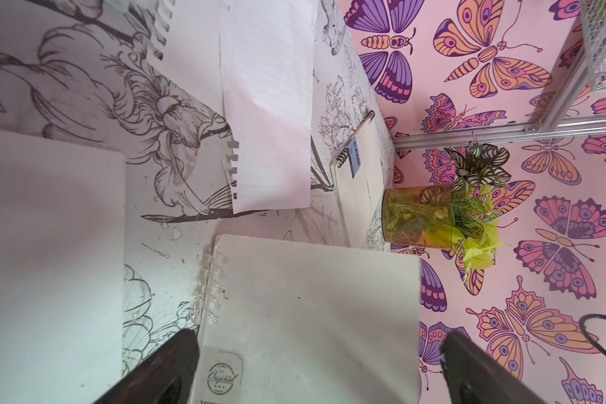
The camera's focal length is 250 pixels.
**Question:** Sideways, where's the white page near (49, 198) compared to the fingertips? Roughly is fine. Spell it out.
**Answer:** Left: one hundred nineteen millimetres

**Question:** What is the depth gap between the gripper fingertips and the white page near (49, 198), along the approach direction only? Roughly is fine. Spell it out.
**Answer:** Thirty-six millimetres

